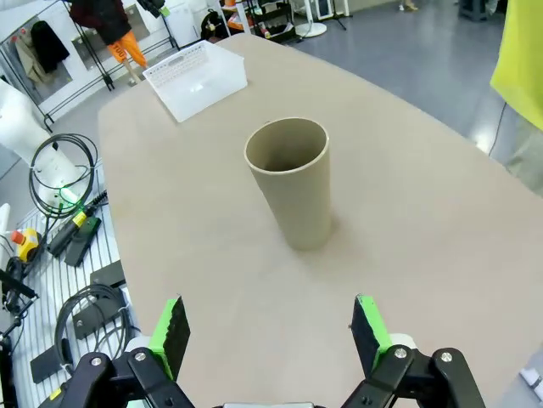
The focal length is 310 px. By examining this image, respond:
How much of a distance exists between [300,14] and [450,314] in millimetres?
3656

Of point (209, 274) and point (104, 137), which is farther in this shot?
point (104, 137)

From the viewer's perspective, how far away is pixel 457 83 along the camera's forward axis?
1883 mm

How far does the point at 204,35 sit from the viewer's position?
324.5 centimetres

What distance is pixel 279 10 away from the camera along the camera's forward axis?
253.1 centimetres

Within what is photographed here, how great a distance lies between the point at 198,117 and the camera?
2.188 ft

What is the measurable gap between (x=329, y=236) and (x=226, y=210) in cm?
16.7

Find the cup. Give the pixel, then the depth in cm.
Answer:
(293, 182), 29.8 cm

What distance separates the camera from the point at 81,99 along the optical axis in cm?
328.6

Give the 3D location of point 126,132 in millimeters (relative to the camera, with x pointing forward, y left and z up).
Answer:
(722, 377, 217)

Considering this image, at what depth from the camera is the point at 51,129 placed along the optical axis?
310.8 centimetres

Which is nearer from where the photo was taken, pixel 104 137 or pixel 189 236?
pixel 189 236

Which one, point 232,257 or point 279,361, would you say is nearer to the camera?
point 279,361

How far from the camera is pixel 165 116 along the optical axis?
2.350 ft

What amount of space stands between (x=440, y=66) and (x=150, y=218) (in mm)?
2532

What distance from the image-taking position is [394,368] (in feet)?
0.296

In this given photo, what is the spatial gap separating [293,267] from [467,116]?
191.3cm

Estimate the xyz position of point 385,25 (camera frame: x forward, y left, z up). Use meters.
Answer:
(2.674, -1.191, 1.998)
